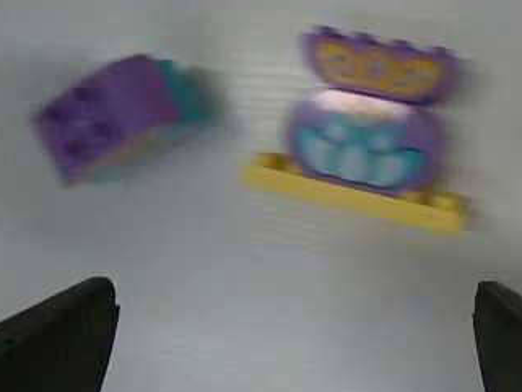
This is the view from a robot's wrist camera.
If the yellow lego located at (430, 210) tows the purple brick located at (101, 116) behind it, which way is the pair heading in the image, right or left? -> right
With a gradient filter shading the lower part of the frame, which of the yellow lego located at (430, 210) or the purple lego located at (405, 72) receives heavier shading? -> the yellow lego
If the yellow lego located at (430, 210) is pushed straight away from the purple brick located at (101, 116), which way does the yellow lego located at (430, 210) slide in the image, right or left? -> right
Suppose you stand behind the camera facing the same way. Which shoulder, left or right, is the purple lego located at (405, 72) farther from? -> left
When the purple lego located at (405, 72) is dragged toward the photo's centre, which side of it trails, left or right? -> right
